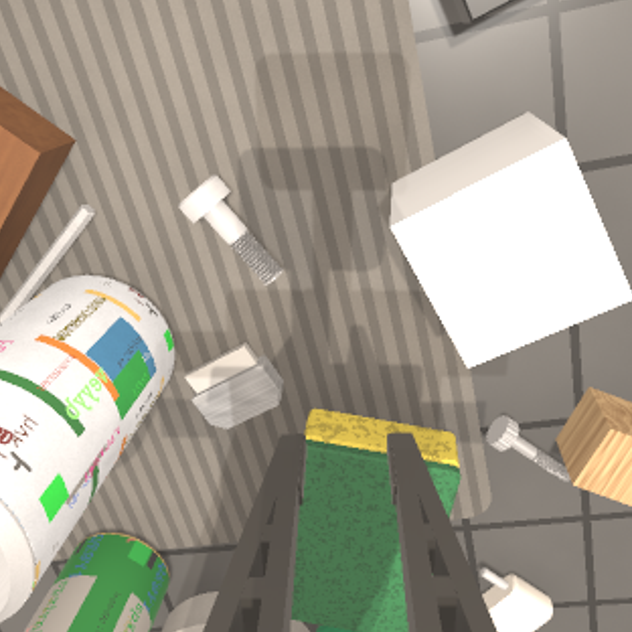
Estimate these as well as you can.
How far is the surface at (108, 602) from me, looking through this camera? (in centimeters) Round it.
29 cm or so.

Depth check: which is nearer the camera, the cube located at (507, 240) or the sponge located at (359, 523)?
I'd say the cube.

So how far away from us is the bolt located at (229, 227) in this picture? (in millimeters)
Approximately 234 mm.

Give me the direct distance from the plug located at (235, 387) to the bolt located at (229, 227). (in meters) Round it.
The distance is about 0.07 m.

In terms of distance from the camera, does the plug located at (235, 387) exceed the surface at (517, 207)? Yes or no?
Yes

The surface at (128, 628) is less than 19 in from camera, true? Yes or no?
Yes

